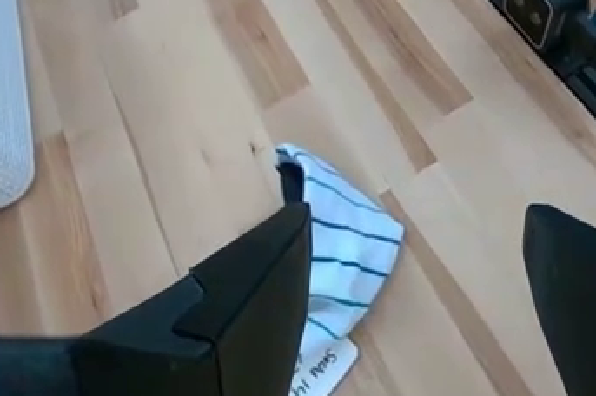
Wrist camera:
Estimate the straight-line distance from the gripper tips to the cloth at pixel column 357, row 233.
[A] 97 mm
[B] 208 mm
B
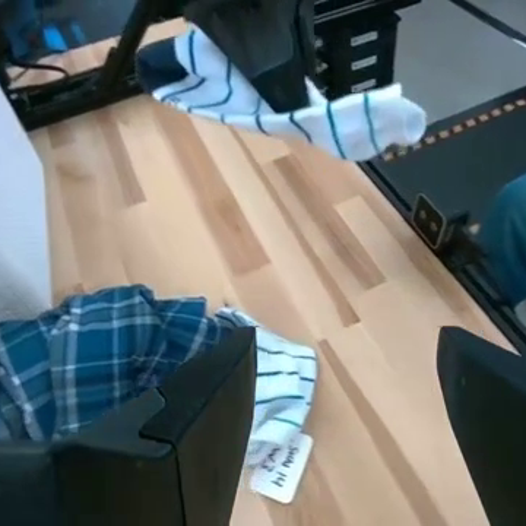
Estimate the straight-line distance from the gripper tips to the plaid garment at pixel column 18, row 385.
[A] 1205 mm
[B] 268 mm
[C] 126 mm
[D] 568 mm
B
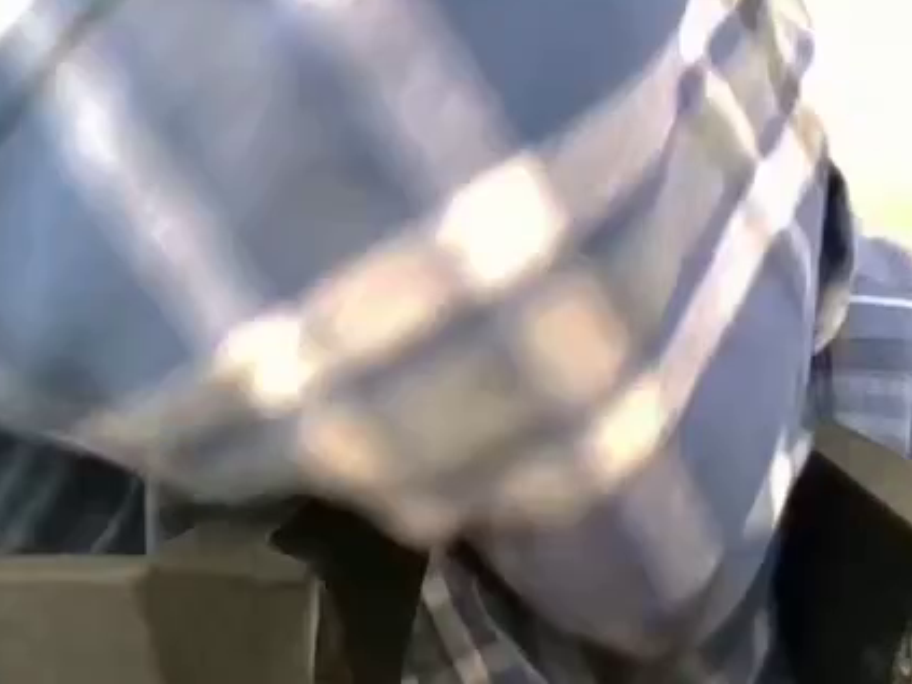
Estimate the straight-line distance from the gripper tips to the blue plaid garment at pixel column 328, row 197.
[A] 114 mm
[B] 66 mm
B
